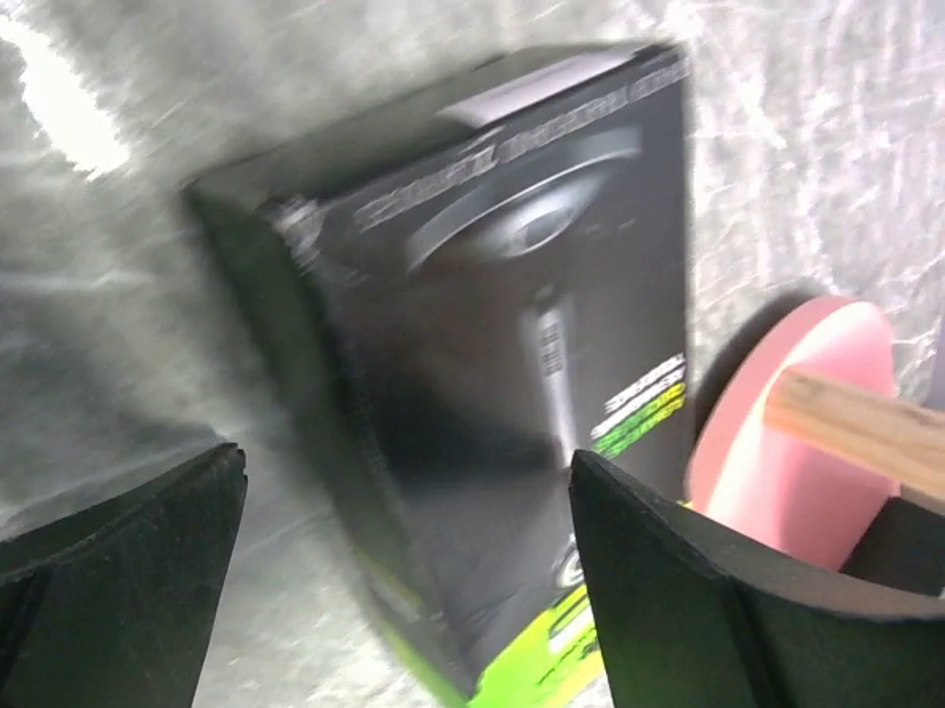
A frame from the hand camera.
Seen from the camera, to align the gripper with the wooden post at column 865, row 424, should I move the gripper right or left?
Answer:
right
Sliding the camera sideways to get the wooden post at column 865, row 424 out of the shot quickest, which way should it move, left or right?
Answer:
left
